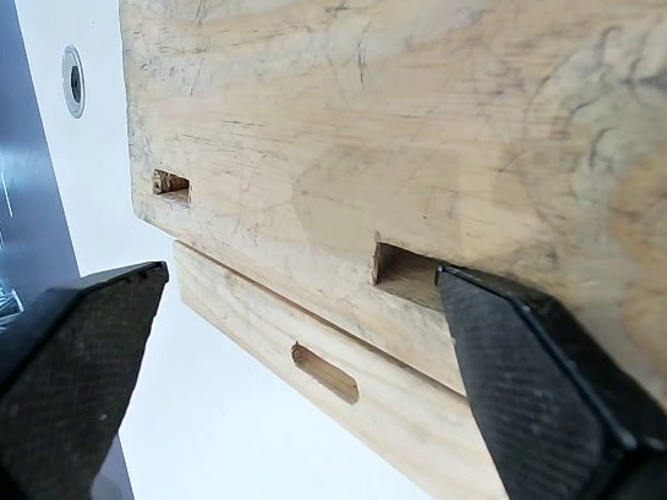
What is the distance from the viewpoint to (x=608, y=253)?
0.073m

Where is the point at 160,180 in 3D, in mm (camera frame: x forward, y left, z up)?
(173, 82, 33)

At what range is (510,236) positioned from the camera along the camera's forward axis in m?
0.082

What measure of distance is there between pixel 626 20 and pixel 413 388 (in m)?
0.090

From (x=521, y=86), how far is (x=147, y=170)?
16.4 centimetres

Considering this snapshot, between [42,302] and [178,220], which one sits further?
[178,220]

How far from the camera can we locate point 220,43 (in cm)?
13.0

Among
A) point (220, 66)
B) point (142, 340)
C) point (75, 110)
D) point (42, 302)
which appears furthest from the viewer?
point (75, 110)

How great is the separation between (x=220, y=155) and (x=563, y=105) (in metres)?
0.109

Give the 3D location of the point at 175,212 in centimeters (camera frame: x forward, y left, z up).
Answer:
(16.7, 7.3, 1.7)

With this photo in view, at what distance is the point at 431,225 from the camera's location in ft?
0.302

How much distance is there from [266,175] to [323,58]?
4.0 cm

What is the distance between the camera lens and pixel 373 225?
0.333 feet

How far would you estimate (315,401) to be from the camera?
0.133 m

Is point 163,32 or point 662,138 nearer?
point 662,138

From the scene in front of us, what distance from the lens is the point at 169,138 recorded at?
6.36 inches

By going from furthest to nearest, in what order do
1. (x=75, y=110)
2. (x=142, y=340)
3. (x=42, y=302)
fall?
(x=75, y=110) → (x=142, y=340) → (x=42, y=302)

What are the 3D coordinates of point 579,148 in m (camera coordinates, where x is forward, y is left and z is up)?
(0.073, -0.046, 0.019)

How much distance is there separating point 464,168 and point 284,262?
0.065 m

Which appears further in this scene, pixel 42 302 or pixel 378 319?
pixel 378 319

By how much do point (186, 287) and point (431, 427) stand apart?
12.4cm

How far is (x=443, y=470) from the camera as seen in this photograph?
10.4 cm

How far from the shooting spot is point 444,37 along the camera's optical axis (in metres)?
0.084
